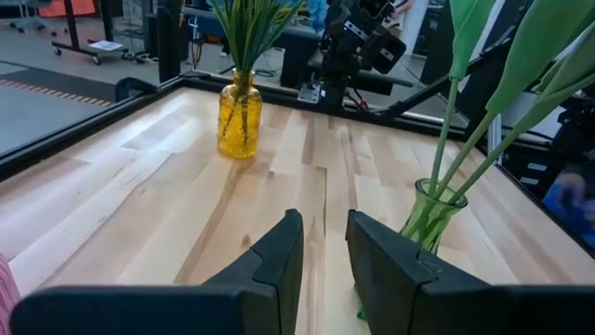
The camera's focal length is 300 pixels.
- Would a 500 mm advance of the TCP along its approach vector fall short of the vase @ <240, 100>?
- no
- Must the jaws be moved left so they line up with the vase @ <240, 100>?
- yes
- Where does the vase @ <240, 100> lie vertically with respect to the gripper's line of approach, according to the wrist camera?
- up by 1 mm
